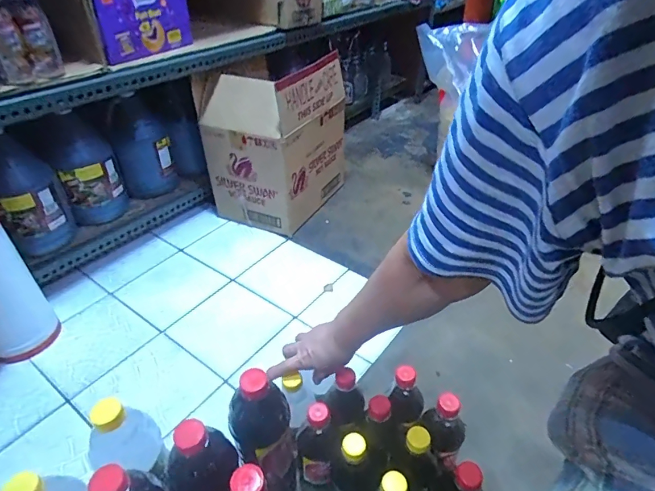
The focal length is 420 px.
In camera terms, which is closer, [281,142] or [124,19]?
[124,19]

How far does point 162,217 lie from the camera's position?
116.7 centimetres

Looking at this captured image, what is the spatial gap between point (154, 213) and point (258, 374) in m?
0.811

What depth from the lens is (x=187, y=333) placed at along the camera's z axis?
2.958ft

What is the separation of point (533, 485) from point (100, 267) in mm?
1015

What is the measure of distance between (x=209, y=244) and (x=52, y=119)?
0.492 m

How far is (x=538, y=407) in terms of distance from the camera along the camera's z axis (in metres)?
0.707

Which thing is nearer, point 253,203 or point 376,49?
point 253,203

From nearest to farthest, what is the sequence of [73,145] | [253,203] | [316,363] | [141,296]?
[316,363]
[73,145]
[141,296]
[253,203]

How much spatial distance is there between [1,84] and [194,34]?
0.440 metres

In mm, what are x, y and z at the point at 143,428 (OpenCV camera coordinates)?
(-212, 212, 486)

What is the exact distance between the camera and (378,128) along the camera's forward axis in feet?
5.832

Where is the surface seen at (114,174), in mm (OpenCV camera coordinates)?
(-523, -175, 1035)

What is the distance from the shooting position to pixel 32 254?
92.8 cm

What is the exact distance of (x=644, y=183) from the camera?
0.586ft

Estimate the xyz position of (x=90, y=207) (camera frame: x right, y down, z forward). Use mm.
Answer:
(-572, -93, 1018)

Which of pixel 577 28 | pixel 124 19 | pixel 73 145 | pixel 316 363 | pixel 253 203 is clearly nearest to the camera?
pixel 577 28

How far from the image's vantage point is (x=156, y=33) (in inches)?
35.07

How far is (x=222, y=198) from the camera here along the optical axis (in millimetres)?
1178

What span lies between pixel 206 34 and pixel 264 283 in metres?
0.635

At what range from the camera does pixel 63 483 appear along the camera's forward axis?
442 mm

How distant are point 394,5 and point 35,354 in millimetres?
1584

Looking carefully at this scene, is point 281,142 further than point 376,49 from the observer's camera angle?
No
